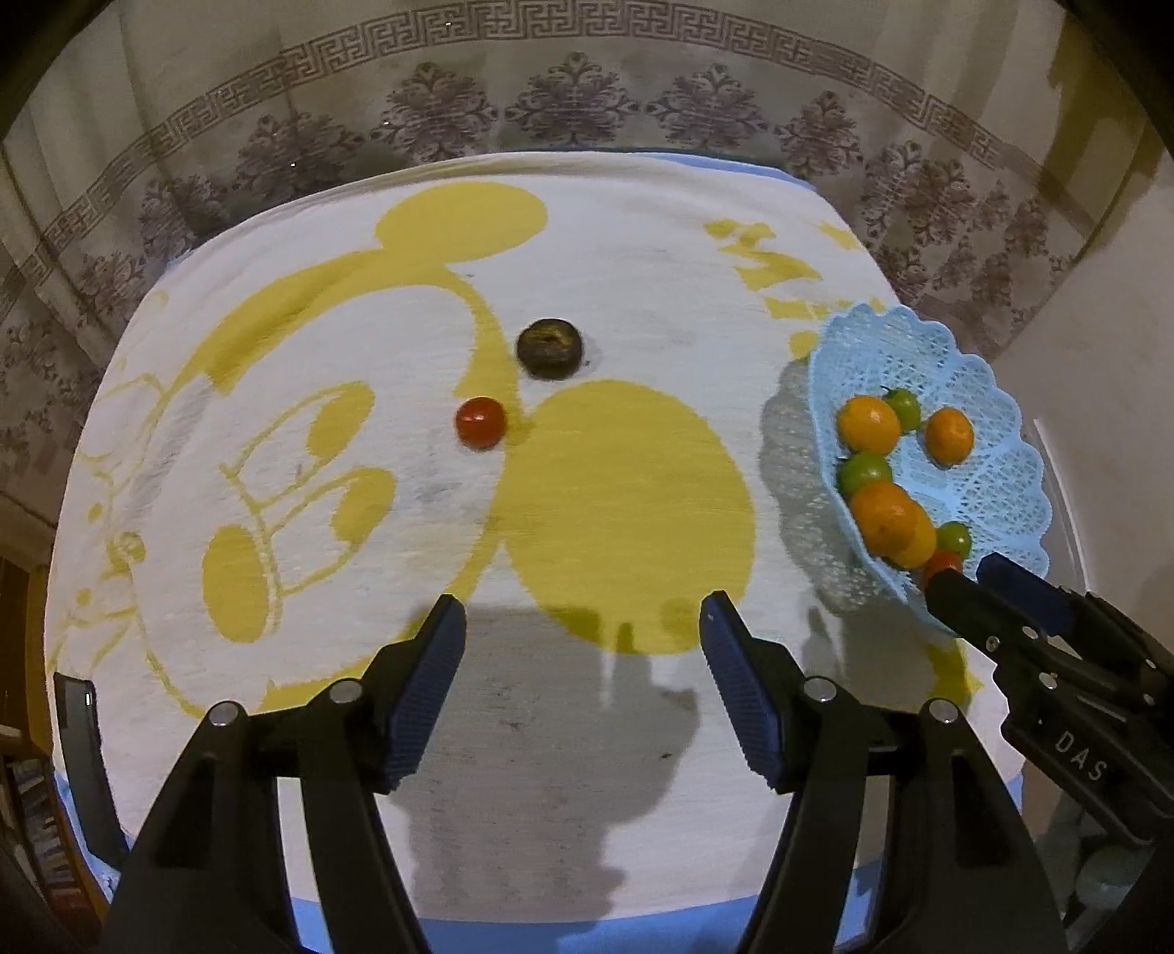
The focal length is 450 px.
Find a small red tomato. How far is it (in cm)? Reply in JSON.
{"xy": [481, 423], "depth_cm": 23.2}
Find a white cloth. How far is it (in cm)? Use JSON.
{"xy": [624, 279], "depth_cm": 29.6}
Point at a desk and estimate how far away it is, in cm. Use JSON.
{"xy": [661, 771], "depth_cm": 18.3}
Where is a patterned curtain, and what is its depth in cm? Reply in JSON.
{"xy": [588, 111], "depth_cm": 36.6}
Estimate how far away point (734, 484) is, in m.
0.238
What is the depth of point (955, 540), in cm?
19.9
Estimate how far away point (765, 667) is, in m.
0.083
